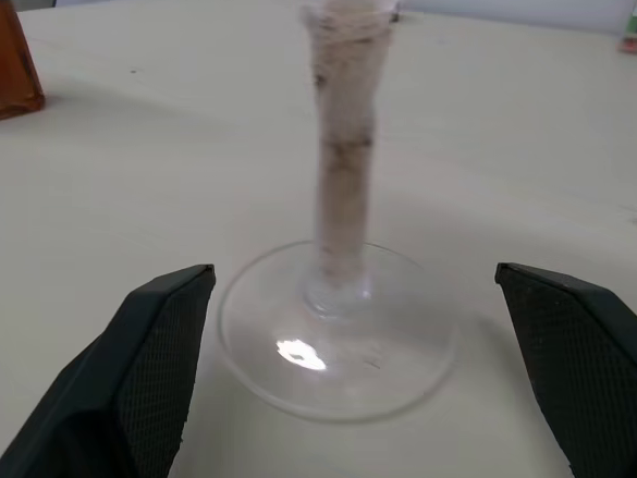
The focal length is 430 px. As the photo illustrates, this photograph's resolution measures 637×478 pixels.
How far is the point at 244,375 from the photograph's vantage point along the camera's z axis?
111mm

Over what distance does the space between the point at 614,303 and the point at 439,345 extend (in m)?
0.052

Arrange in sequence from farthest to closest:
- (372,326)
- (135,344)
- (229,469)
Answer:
(372,326)
(229,469)
(135,344)

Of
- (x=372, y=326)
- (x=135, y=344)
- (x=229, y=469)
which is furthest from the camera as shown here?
(x=372, y=326)

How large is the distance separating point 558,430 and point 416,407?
0.112ft

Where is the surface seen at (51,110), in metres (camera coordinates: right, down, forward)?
(-0.172, -0.083, 0.269)

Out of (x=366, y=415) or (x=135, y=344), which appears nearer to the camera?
(x=135, y=344)

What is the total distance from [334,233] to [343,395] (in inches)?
1.64

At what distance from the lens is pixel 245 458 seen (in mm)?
93

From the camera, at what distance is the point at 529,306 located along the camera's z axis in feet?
0.295

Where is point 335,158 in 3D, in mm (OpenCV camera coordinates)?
(4, -18, 97)

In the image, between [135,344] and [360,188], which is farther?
[360,188]

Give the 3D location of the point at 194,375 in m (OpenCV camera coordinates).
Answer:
(-0.024, 0.027, 0.083)

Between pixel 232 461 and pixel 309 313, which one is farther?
pixel 309 313

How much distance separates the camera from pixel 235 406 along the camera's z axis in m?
0.104

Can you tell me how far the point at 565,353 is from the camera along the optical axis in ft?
0.252

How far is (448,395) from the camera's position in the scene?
0.107 m

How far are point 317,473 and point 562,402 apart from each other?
0.051 meters

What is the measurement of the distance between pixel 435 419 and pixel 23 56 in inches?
11.26

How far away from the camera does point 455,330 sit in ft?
0.401

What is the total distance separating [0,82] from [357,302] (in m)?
0.248

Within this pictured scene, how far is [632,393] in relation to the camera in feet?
0.202

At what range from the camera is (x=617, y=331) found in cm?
6.7
